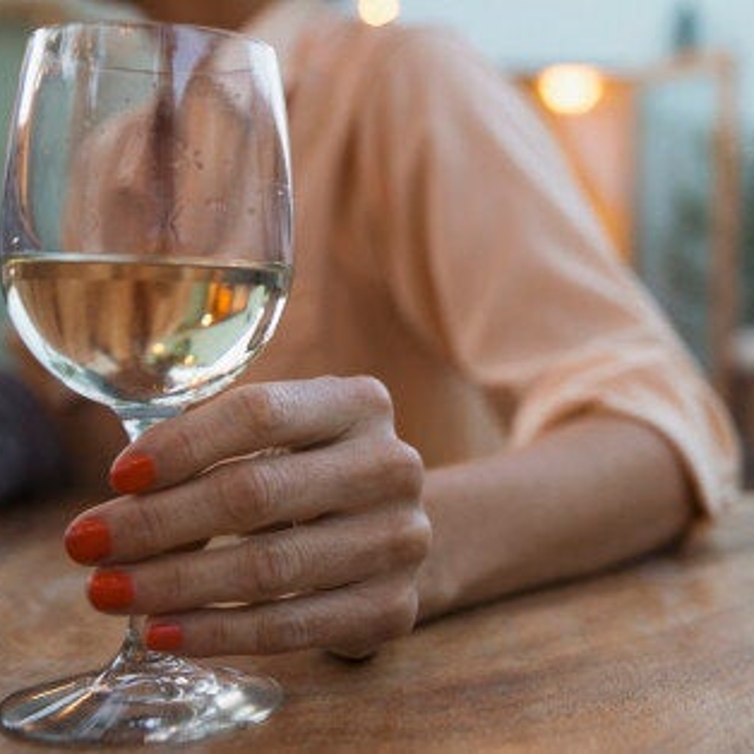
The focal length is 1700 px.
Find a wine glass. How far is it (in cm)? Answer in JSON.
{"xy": [142, 291], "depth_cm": 48.1}
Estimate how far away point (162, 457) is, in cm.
49.4
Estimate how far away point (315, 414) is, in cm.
53.1
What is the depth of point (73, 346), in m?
0.49
